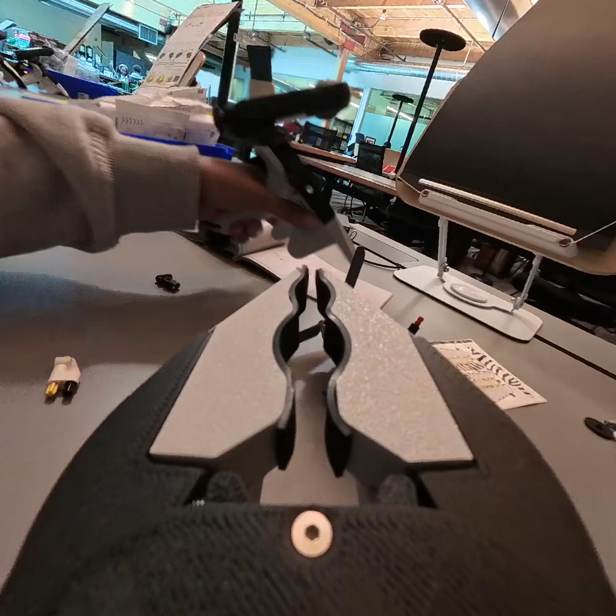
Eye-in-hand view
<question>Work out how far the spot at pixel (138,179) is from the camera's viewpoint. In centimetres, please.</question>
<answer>Around 26.4 centimetres</answer>
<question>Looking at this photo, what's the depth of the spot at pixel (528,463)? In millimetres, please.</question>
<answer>Around 63 millimetres</answer>
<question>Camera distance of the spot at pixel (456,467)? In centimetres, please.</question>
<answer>Around 6.3 centimetres</answer>
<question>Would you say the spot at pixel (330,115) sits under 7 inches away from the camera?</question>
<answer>No</answer>
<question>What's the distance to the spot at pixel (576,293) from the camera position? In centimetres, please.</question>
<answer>Around 184.7 centimetres</answer>
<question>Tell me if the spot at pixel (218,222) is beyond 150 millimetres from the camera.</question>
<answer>Yes</answer>
